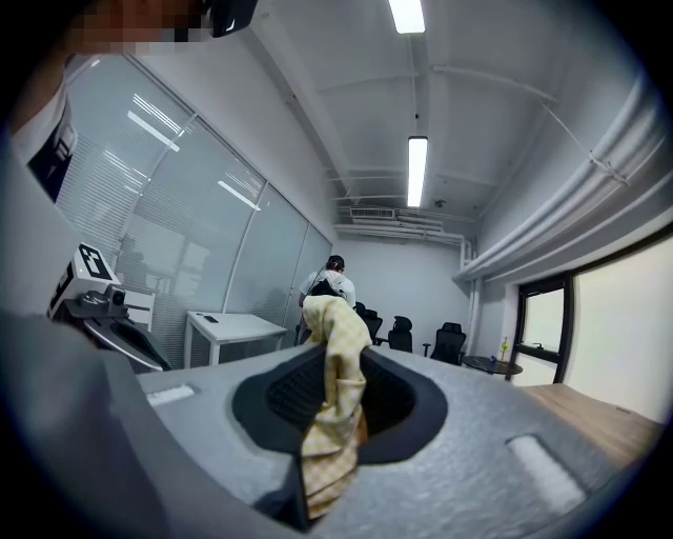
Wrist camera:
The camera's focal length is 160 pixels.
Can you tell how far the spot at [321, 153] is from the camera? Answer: 272.6 centimeters
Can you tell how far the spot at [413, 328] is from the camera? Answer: 305.4 centimeters
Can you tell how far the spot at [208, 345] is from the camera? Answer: 132.9 centimeters
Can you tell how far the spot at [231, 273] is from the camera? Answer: 166.5 centimeters
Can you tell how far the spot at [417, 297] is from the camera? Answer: 320.5 centimeters
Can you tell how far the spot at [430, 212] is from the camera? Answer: 312.4 centimeters
